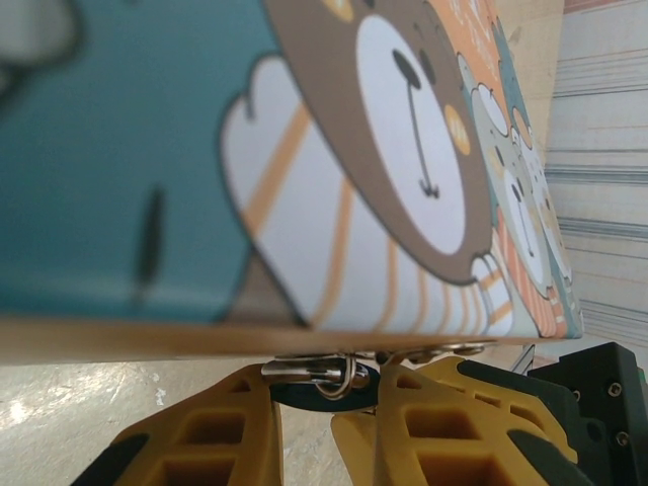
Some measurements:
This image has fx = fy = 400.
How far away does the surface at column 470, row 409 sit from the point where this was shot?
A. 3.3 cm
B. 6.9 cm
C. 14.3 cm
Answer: B.
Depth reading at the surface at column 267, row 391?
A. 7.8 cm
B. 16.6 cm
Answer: A.
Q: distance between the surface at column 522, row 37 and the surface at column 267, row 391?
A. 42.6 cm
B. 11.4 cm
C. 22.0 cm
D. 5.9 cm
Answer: A.
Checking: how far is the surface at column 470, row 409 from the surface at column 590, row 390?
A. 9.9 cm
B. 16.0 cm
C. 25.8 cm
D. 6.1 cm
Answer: A.
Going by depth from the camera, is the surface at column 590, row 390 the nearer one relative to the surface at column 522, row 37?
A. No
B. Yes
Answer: B.
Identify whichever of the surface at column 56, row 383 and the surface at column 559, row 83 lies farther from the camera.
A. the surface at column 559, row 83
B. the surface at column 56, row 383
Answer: A.
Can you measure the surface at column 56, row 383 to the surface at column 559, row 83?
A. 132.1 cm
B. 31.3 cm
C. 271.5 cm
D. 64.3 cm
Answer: D.
